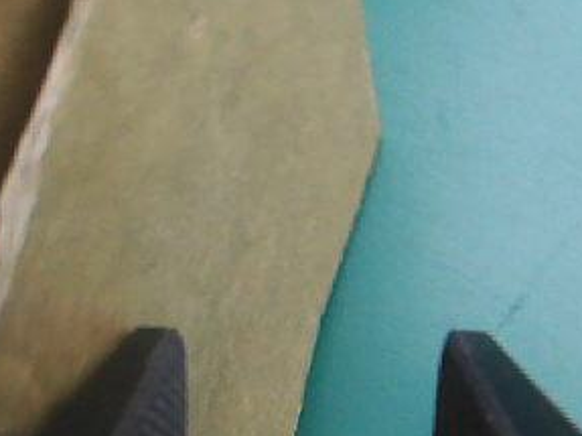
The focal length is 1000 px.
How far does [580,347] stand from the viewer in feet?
0.86

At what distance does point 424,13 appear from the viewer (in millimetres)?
283

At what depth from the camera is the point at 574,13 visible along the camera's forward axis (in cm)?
27.6

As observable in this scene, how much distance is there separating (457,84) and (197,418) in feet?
0.46

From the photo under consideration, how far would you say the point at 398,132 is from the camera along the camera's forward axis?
0.917ft

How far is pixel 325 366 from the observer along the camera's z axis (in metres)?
0.27

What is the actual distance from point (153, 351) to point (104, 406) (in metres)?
0.01

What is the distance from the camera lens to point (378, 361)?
270 mm

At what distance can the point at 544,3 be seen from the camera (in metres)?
0.28

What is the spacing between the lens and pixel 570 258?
267mm

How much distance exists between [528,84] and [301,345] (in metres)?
0.10

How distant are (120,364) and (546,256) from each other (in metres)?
0.18

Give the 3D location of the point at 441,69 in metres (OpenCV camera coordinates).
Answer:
(0.042, -0.042, 0.280)

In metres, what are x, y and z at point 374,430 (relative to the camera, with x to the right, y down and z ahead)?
(0.022, 0.055, 0.267)

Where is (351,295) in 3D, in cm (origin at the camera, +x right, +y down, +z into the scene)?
(1.7, 2.1, 27.4)

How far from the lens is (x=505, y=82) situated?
0.908ft
